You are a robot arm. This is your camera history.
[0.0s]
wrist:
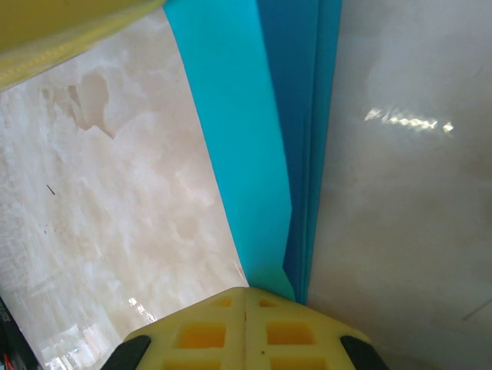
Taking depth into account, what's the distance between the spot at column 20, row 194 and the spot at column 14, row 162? ~1.0 in
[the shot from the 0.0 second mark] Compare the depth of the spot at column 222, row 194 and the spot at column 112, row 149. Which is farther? Farther: the spot at column 112, row 149
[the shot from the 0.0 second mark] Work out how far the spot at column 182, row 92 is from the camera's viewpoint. The spot at column 182, row 92 sits about 3.7 in away.
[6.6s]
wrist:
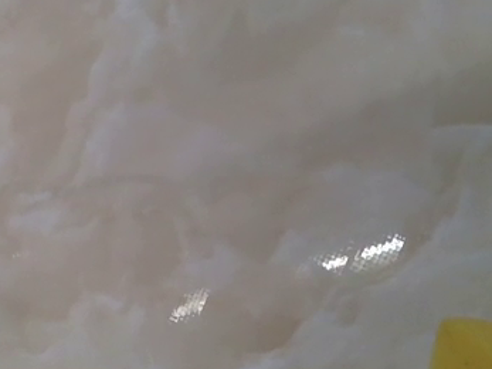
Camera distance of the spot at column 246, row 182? About 6.0 in.
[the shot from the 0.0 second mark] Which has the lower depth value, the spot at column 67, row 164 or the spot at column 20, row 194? The spot at column 67, row 164 is closer to the camera.
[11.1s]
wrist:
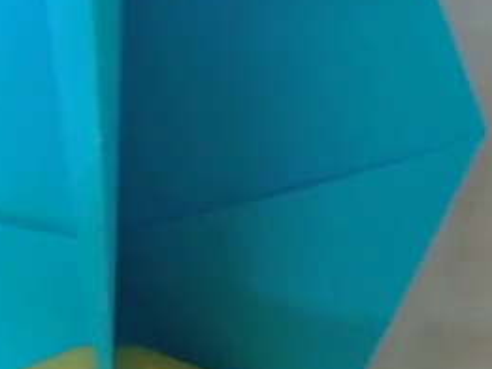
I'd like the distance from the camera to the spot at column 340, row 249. Estimated at 3.6 in.
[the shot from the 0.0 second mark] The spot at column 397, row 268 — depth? It's 2.5 in away.
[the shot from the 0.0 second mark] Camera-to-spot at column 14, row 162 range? The depth is 9.0 in.
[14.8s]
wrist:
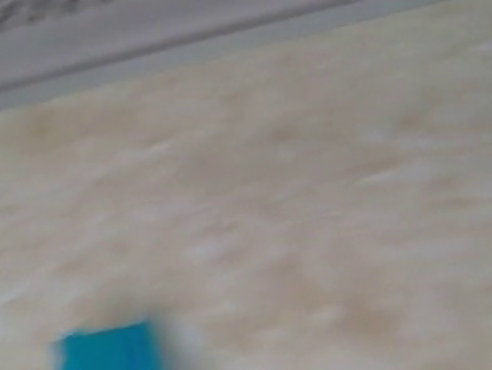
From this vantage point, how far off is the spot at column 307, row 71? Maybe 17.2 in.
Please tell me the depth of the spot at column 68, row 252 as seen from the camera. Around 15.8 in.
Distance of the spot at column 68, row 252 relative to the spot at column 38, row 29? ~7.5 in
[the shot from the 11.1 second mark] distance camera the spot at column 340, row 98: It's 3.4 in away.
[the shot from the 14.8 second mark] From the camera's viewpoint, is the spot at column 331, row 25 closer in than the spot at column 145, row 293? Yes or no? No.
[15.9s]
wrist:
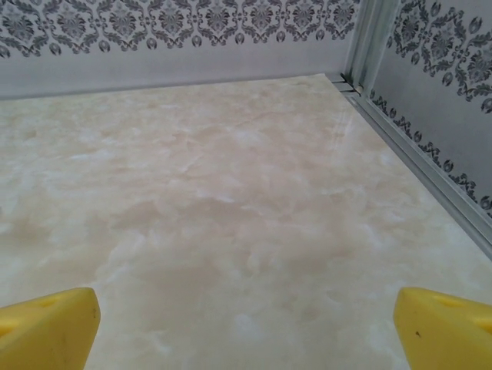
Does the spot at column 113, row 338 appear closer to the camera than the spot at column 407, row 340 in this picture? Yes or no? No.
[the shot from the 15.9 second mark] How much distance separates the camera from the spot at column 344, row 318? Looks like 7.3 in.
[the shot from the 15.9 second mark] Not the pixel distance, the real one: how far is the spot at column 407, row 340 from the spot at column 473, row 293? About 6.2 in apart.
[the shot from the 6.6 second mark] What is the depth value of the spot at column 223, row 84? It's roughly 6.1 in from the lens.
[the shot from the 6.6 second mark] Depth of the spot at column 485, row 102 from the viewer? Maybe 5.4 in.
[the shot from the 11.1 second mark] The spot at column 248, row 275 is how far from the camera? Roughly 3.6 in from the viewpoint.
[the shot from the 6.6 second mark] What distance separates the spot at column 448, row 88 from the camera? Somewhere near 5.5 in.
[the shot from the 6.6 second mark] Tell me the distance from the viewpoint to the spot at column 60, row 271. Its depth is about 6.6 in.
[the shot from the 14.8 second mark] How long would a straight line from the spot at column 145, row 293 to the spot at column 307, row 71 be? About 7.4 in.
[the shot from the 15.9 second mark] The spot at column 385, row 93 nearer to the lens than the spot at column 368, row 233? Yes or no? No.
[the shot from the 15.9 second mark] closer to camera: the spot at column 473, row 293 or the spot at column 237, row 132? Going with the spot at column 473, row 293.
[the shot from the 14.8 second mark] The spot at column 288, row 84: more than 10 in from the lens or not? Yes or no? Yes.
